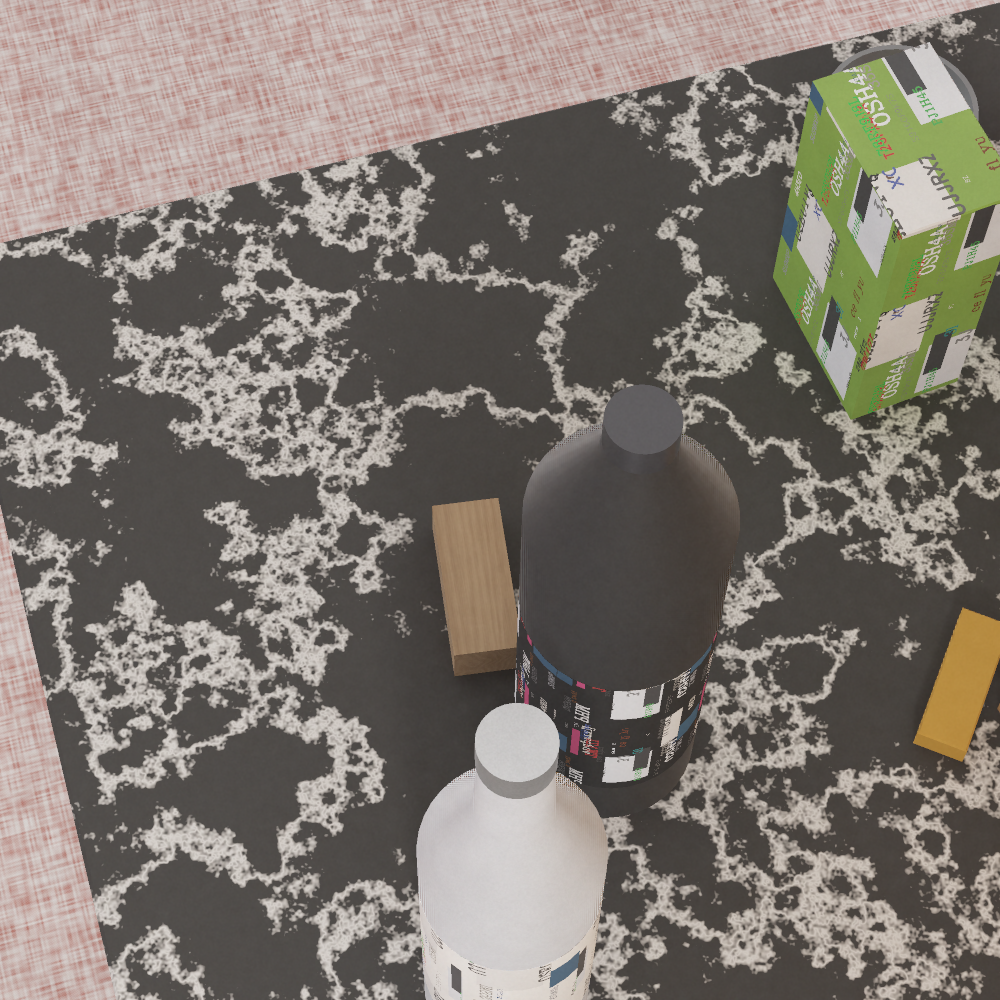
Less than 54 cm between the lens and the bottle located at (624, 596)? -> no
Camera-to-block located at (961, 686) range (cm)? -> about 117.9 cm
please estimate depth for the point at (417, 943)
Report lengths in cm. -> about 113.1 cm
Depth estimate for the box located at (890, 229), please. Report lengths in cm. -> about 112.2 cm
Is the point at (150, 443) nearer than 300 cm to the camera or not? -> yes
What's the distance to the point at (458, 450) from the camera position (cm)? -> about 125.3 cm
